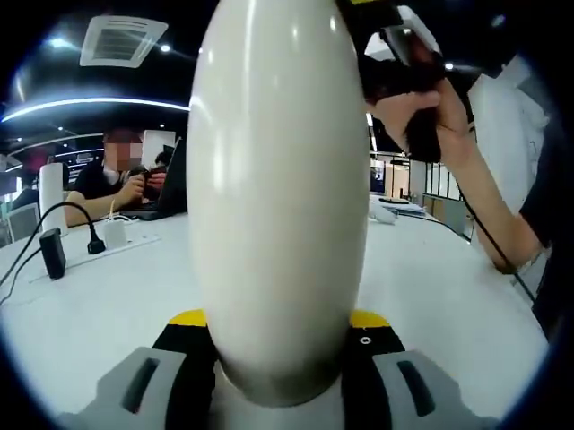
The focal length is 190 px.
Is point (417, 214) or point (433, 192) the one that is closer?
point (417, 214)

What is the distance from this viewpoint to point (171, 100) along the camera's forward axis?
2.854m

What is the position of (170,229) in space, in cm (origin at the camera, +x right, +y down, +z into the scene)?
(-25.2, 1.8, 35.4)

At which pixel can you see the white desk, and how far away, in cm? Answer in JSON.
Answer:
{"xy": [431, 286], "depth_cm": 14.4}

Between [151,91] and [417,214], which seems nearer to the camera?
[417,214]

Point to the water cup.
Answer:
(278,178)

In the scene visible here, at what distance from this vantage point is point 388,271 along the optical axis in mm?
188

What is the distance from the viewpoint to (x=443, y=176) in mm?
3923

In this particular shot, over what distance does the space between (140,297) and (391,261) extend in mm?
285

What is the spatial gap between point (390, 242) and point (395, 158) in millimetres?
5657

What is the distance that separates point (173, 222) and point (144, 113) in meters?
4.859

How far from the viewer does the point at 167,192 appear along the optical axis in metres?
0.466

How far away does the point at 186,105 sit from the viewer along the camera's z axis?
10.505ft

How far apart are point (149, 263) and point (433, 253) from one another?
1.357ft

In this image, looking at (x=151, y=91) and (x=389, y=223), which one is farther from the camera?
(x=151, y=91)

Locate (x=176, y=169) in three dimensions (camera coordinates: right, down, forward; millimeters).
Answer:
(-316, -146, 456)

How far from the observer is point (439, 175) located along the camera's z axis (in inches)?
163.77

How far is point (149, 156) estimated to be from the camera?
4.017 metres

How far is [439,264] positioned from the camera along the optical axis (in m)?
0.191
